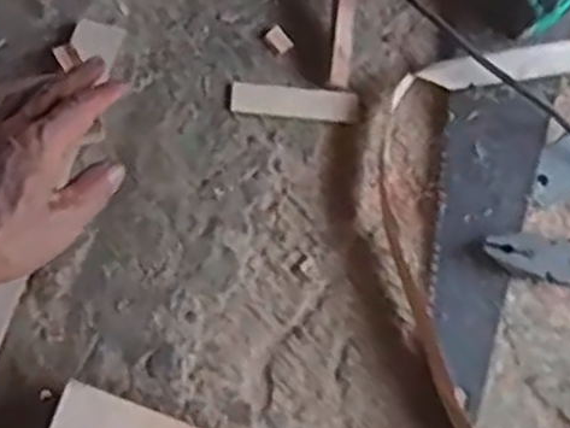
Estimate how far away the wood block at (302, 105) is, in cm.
65.1
